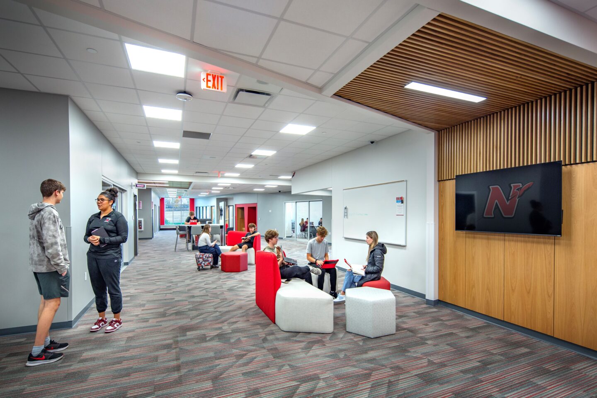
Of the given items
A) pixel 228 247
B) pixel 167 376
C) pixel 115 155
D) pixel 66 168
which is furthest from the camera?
pixel 228 247

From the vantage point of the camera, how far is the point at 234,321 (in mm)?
4129

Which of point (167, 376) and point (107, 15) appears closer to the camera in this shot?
point (107, 15)

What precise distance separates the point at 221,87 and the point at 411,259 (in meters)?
4.44

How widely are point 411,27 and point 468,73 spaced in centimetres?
115

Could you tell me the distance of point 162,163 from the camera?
9750mm

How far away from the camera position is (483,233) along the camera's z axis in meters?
4.34

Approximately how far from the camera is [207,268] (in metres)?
8.25

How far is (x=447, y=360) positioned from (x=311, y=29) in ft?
11.5

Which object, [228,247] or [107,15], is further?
[228,247]

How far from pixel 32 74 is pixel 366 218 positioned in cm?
617

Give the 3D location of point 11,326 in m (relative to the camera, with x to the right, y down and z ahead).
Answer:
(-3.54, 1.58, 3.60)

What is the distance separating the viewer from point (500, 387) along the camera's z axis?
259 cm

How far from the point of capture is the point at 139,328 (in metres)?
3.88

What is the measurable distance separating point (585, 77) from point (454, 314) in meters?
3.46

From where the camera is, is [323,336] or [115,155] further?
[115,155]

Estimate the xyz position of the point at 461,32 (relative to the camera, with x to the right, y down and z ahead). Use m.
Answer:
(1.33, -1.36, 2.38)

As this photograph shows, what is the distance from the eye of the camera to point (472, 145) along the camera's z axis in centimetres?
449

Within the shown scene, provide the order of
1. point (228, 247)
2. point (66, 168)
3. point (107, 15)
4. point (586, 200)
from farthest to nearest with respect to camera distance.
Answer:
1. point (228, 247)
2. point (66, 168)
3. point (586, 200)
4. point (107, 15)

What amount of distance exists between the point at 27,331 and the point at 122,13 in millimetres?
3961

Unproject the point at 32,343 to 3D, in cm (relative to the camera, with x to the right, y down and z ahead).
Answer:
(-309, 167, 338)

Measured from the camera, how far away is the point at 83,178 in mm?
4414

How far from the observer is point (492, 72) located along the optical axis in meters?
3.02
